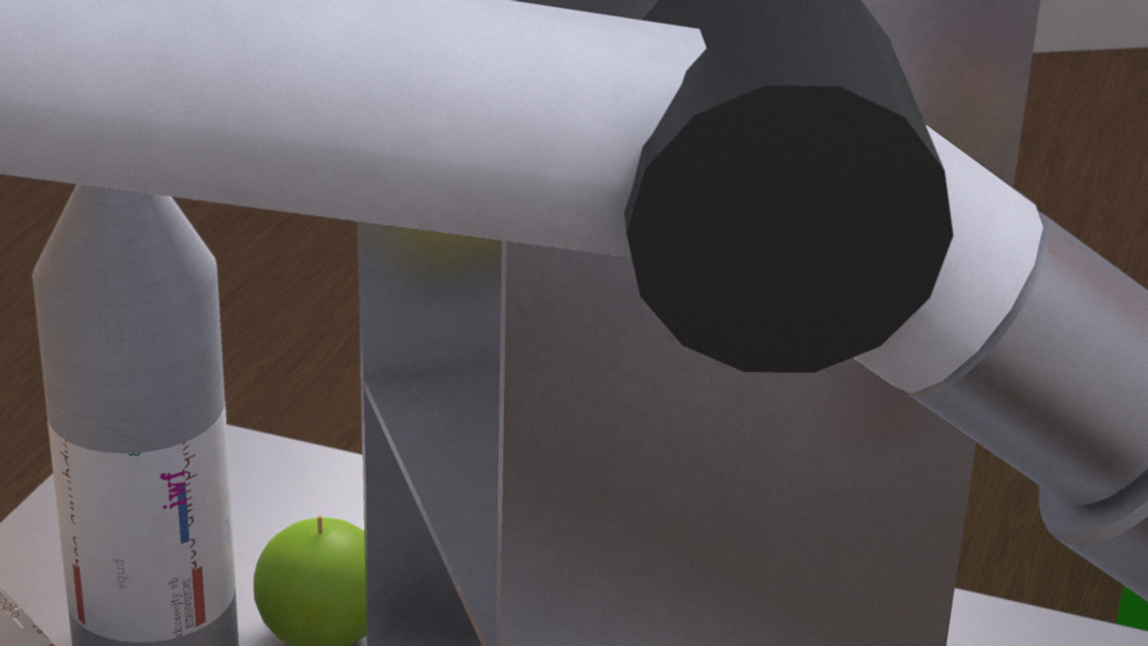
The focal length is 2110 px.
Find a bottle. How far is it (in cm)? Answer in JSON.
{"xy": [137, 423], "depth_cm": 102.1}
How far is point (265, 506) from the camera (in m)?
1.265
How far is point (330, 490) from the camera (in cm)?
128.2
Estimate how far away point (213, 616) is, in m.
1.100
